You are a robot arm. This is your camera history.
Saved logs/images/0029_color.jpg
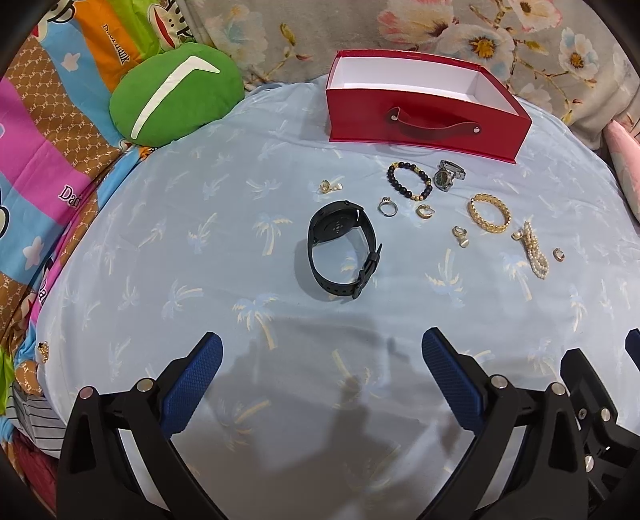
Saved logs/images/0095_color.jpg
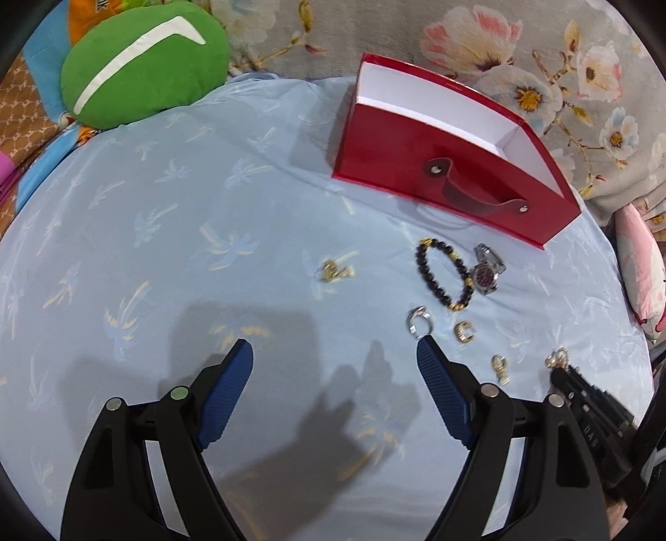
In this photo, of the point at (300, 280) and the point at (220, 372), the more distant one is the point at (300, 280).
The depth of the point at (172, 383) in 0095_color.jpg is 0.120 m.
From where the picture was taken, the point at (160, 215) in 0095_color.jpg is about 0.186 m away.
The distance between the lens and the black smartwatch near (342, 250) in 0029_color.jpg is 0.230 m.
